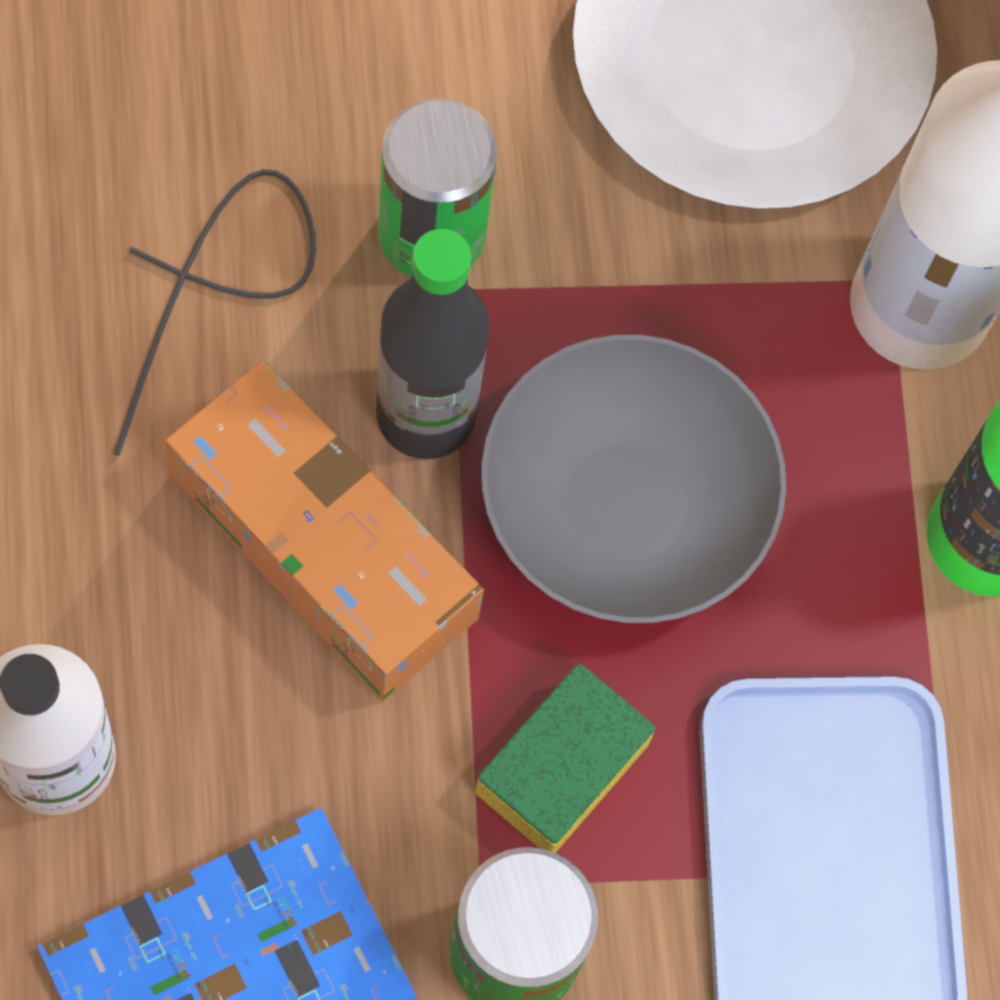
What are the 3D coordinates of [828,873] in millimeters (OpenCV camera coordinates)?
(188, 213, 1625)

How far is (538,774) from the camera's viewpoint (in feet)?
5.238

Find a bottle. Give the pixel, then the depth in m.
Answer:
(52,731), 1.493 m

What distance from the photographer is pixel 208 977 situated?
1578 mm

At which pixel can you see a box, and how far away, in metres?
(323, 530), 1.613 metres

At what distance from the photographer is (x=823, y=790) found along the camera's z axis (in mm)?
1640

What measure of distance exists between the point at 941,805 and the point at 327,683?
1.180 feet

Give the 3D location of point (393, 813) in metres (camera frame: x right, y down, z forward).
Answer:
(-0.061, 0.179, 1.624)

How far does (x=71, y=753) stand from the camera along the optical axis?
150.7 centimetres

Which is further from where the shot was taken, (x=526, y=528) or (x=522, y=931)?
(x=526, y=528)

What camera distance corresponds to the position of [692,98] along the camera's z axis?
178.0cm

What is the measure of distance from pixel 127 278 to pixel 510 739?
1.227 feet

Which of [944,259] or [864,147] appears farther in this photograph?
[864,147]

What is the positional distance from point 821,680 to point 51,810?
17.58 inches

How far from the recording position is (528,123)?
177.2 centimetres

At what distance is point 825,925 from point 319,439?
399 mm

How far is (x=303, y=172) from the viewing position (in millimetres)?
1751

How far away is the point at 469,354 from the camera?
1.563 m

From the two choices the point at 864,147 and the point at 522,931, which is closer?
the point at 522,931
